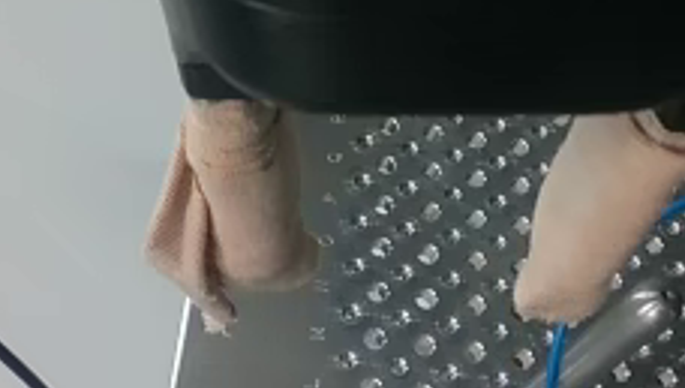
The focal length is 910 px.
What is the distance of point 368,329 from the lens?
35.8 cm

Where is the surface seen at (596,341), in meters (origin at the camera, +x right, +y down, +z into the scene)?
(0.063, 0.036, 0.224)

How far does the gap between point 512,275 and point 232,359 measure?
0.12 m

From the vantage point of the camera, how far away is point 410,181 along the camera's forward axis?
0.39 m

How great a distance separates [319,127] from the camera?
15.71 inches

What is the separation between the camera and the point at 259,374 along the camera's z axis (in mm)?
344

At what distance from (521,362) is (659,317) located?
0.17m

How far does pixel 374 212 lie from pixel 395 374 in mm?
70

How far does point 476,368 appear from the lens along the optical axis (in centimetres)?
35.7

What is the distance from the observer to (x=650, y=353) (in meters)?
0.37

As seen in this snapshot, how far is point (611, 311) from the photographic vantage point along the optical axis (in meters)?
0.22

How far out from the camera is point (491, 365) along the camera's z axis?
14.15 inches

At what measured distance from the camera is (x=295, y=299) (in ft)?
1.18

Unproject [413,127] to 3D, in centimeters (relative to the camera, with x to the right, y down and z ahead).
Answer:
(3.2, -3.0, 40.6)

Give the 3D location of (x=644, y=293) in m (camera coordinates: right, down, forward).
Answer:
(0.069, 0.023, 0.206)
